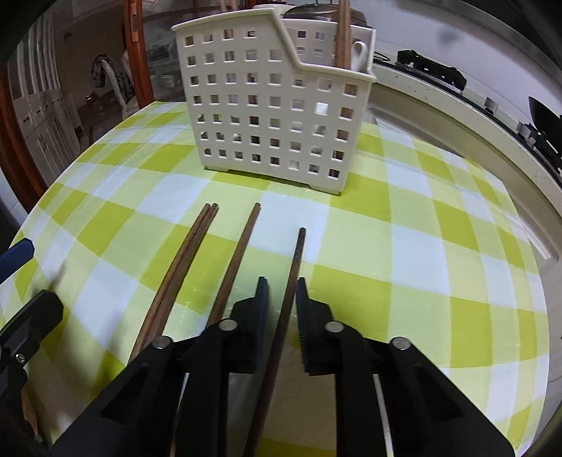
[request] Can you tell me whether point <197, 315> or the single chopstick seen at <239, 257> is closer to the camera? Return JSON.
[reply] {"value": "point <197, 315>"}
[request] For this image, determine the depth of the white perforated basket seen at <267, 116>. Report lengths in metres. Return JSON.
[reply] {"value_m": 0.145}
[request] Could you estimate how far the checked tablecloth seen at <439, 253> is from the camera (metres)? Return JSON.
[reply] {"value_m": 0.152}
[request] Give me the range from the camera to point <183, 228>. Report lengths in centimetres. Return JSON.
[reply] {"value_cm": 16.1}
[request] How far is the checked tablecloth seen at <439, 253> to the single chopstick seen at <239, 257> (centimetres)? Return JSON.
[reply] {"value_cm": 16.6}
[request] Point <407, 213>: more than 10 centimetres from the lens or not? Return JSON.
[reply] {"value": true}
